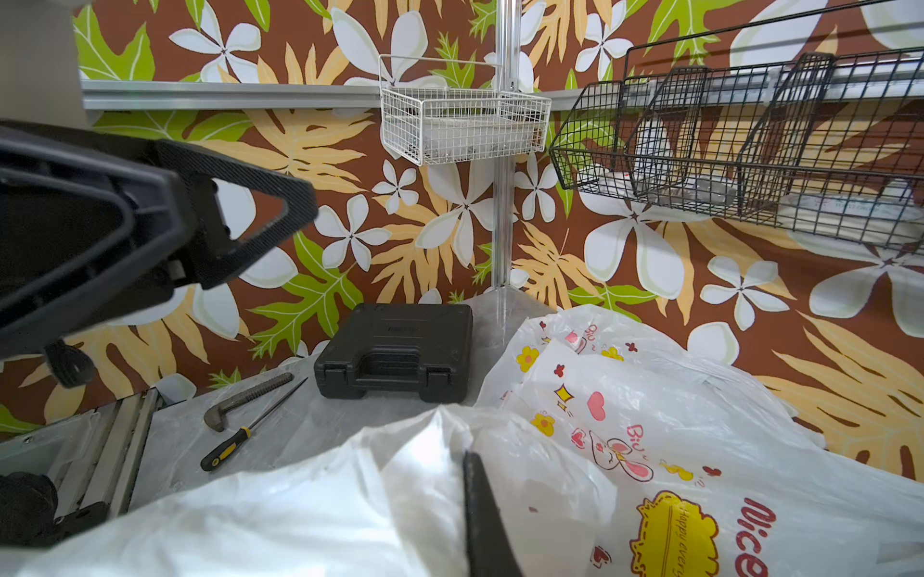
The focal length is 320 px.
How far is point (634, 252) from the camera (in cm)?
56.0
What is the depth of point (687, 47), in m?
0.42
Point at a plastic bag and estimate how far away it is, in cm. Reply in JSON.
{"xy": [739, 501], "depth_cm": 31.2}
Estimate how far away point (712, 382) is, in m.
0.45
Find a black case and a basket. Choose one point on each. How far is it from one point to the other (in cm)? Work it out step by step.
Black case: pixel (399, 347), depth ≈ 51.0 cm
Basket: pixel (441, 125), depth ≈ 47.8 cm
Gap across the image ≈ 31.8 cm
Depth gap = 51.0 − 47.8 = 3.2 cm
Total distance = √(gap across the image² + depth gap²) = √(31.8² + 3.2²) = 32.0 cm
